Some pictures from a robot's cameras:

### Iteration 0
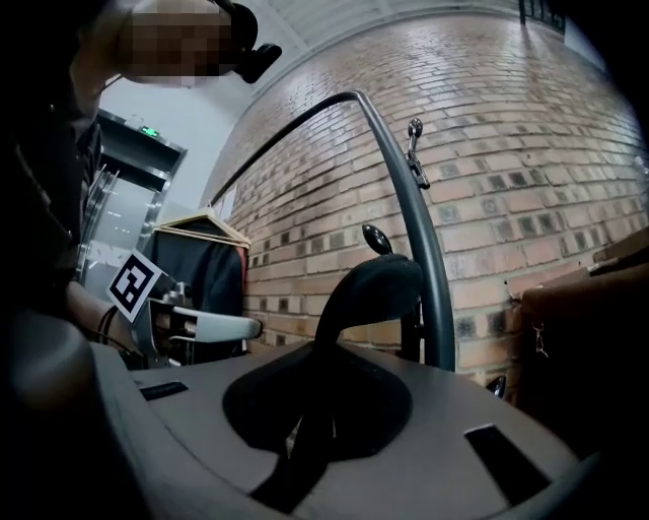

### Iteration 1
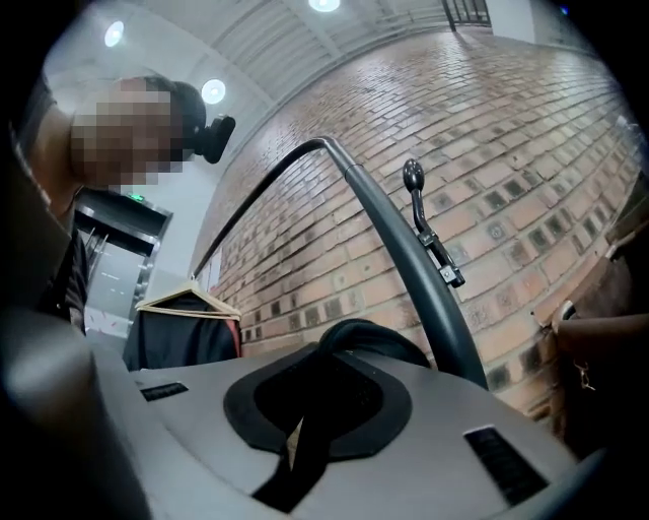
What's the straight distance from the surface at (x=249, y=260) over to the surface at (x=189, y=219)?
Looks like 255 cm.
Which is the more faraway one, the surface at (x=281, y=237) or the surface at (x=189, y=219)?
The surface at (x=189, y=219) is further away.
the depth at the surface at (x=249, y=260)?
72 cm, roughly.
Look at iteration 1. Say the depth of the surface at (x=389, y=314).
I'd say 30 cm.
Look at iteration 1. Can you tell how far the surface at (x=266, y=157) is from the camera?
123 cm.
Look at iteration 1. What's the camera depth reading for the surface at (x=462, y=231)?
About 26 cm from the camera.
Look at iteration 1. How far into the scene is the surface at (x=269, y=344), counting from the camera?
Depth: 46 cm.
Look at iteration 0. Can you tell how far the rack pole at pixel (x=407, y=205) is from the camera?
It's 13 cm away.
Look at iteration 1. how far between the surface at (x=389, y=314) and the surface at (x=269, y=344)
They're about 41 cm apart.
